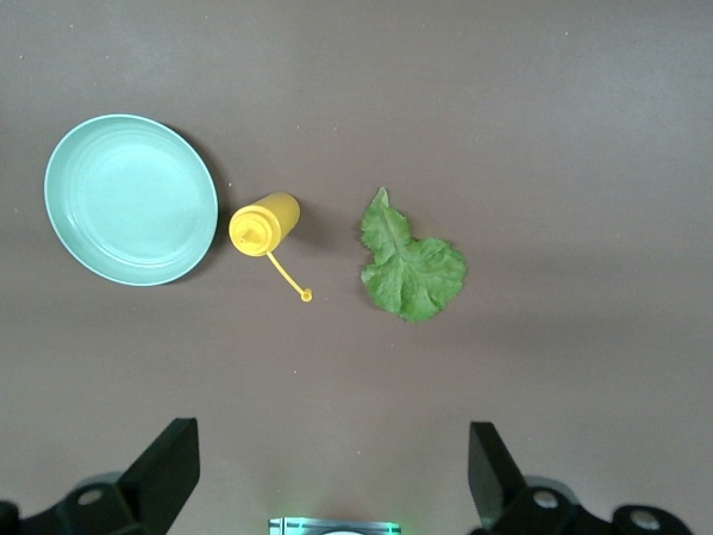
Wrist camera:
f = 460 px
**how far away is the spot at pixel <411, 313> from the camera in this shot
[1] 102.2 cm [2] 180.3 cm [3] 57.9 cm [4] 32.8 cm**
3

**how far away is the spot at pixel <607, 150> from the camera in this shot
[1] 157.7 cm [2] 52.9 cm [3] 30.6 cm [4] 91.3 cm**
2

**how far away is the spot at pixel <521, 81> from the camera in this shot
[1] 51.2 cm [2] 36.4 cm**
1

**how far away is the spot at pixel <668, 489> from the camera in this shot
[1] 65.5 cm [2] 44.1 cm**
1

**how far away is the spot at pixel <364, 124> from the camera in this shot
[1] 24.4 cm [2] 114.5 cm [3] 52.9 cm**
3

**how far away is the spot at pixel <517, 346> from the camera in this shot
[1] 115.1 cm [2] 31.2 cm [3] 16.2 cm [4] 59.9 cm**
4

